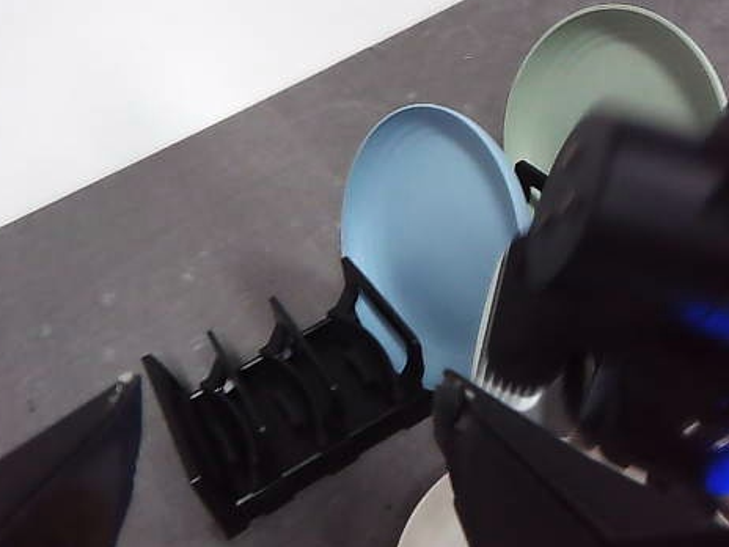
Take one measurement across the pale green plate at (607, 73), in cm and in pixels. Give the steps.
Actual span: about 15.4 cm
Edges: (505, 107), (701, 50)
Span in pixels = sqrt((701 - 505)^2 + (107 - 50)^2) = 204 px
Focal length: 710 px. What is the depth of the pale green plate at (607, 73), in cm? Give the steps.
Depth = focal length * actual span / span in pixels = 710 * 15.4 / 204 = 53.6 cm
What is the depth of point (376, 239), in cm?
57.5
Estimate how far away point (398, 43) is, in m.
0.912
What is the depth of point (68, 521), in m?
0.096
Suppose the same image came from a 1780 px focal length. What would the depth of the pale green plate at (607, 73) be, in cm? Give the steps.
Depth = focal length * actual span / span in pixels = 1780 * 15.4 / 204 = 134.4 cm
